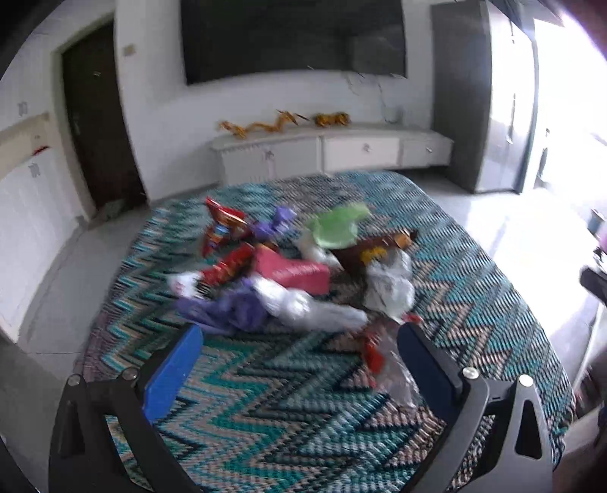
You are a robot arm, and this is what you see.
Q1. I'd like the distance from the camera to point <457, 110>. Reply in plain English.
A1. Point <457, 110> appears at a camera distance of 1.29 metres.

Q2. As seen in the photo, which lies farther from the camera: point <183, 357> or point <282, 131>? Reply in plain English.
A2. Comparing how far point <183, 357> and point <282, 131> are from the camera, the farther is point <282, 131>.

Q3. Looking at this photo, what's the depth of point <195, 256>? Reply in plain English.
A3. The estimated depth of point <195, 256> from the camera is 0.32 metres.

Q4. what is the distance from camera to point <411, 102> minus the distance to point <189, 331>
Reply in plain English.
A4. Behind point <189, 331>, at a greater camera distance, sits point <411, 102>, by 1.37 metres.

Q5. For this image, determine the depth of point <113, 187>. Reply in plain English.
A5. Point <113, 187> sits 1.66 metres from the camera.

